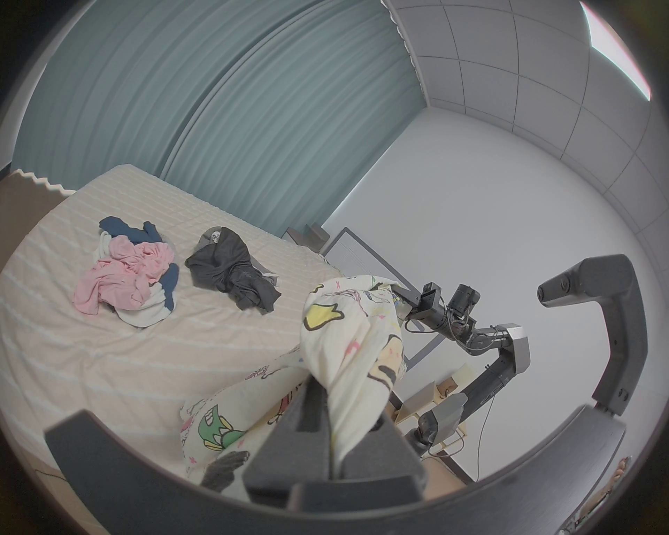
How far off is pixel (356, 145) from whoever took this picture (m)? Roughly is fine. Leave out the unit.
1.73
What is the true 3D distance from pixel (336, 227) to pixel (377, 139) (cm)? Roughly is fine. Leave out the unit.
117
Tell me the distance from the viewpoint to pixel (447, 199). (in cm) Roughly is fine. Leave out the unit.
143
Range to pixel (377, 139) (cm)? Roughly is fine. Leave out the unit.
180
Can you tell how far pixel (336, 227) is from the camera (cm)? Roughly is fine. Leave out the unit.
211
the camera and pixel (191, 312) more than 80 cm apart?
No.
